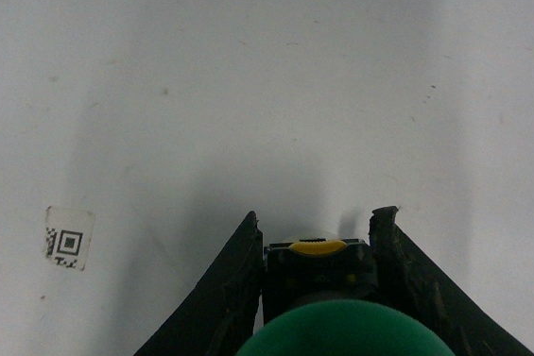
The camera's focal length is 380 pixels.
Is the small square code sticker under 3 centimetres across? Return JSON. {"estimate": true}
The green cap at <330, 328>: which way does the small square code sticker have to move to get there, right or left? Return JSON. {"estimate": "right"}
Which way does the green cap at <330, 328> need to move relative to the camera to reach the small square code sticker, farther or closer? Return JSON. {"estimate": "farther"}
